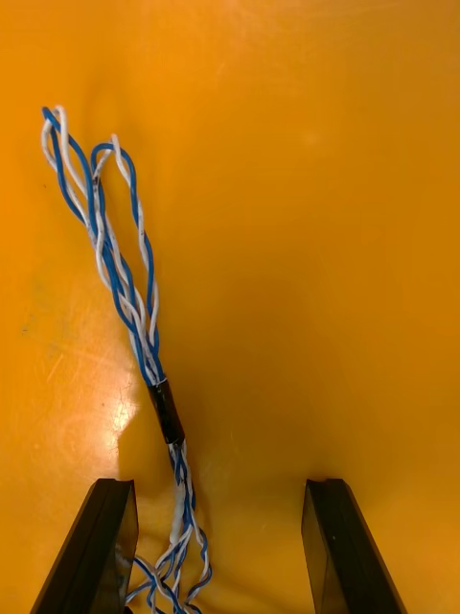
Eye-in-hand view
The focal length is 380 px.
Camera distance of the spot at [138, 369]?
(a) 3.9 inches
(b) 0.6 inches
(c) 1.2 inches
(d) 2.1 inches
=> (a) 3.9 inches
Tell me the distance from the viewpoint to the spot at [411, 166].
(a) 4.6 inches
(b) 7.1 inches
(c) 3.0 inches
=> (c) 3.0 inches
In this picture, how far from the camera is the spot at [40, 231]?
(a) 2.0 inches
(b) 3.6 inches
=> (b) 3.6 inches
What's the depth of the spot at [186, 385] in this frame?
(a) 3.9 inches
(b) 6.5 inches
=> (a) 3.9 inches
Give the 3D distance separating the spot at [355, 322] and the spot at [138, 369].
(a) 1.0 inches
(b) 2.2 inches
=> (b) 2.2 inches
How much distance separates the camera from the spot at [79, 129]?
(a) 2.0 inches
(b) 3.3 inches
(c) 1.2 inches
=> (b) 3.3 inches
